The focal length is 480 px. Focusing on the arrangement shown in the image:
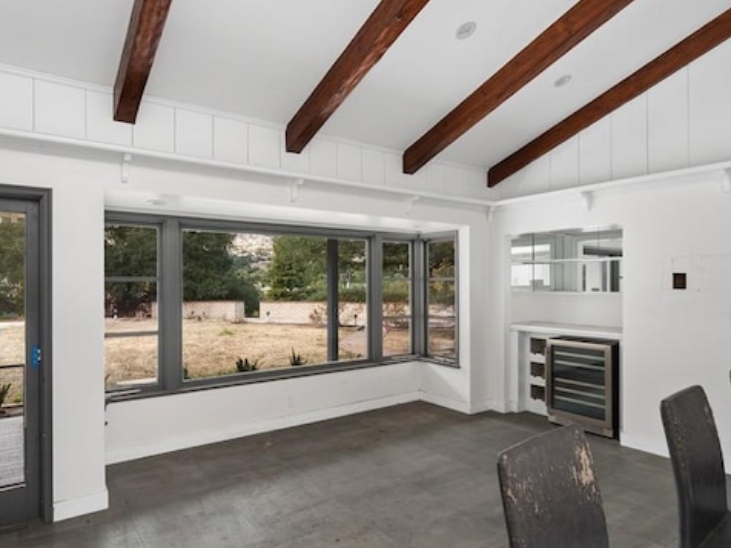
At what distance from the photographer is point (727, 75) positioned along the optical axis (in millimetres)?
4035

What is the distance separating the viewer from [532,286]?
5.86 m

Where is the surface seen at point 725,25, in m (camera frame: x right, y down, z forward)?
(2.52, -1.75, 3.75)

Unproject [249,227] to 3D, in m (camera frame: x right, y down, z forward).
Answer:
(-1.13, -0.45, 4.63)

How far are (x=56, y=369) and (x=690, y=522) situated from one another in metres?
3.24

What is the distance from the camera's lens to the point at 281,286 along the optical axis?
198 inches

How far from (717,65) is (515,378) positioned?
10.8ft

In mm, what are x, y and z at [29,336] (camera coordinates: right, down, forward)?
(-2066, 386, 2785)

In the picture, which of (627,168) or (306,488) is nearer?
(306,488)

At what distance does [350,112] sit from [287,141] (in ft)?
1.83

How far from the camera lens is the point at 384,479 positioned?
3.54 metres

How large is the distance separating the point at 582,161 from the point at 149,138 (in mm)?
3898

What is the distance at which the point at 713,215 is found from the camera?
13.3ft

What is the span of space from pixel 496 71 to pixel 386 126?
37.5 inches

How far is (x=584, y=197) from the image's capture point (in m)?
4.72

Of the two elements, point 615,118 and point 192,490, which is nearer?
point 192,490

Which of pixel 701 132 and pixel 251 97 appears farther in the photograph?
pixel 701 132

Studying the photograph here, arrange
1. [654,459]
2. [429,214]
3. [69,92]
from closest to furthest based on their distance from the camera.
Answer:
[69,92] → [654,459] → [429,214]

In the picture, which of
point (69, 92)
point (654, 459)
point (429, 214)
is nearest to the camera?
point (69, 92)

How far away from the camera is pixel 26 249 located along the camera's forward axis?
279 centimetres

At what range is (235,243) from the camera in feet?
15.3

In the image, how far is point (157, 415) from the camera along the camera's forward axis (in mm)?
3923

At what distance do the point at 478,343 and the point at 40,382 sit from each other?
13.8ft
